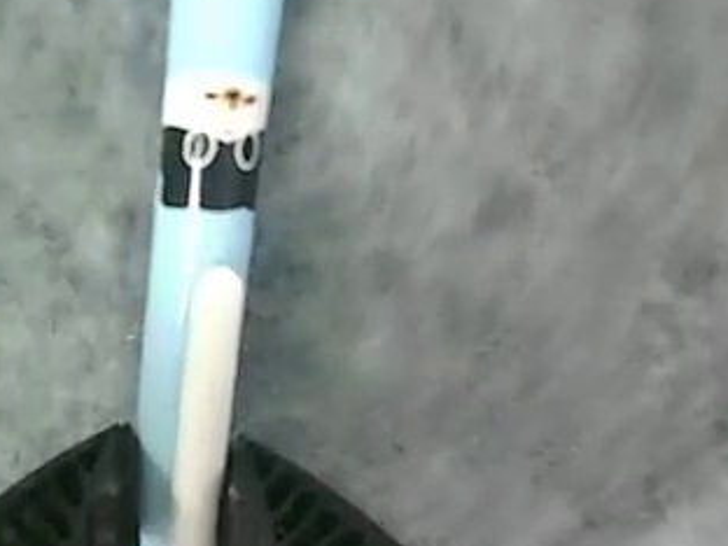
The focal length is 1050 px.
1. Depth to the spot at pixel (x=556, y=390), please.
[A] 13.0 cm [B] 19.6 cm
[A]
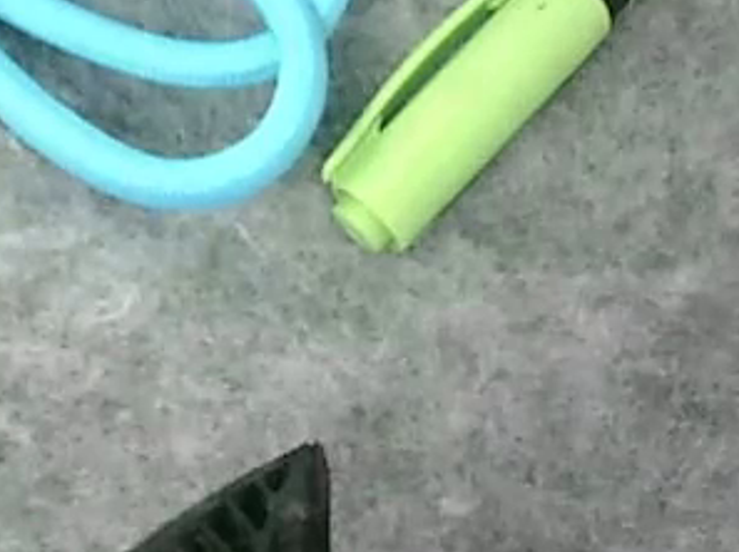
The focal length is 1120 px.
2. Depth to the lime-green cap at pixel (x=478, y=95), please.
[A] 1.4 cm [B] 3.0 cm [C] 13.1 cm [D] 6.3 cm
[C]
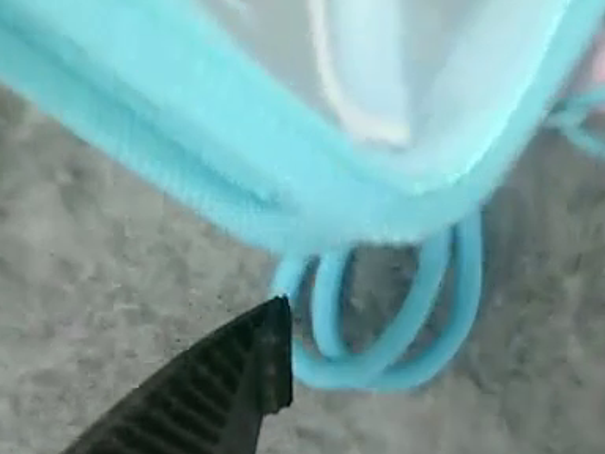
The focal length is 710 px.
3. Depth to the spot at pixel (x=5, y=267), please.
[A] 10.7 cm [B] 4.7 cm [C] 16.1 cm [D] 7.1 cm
[C]
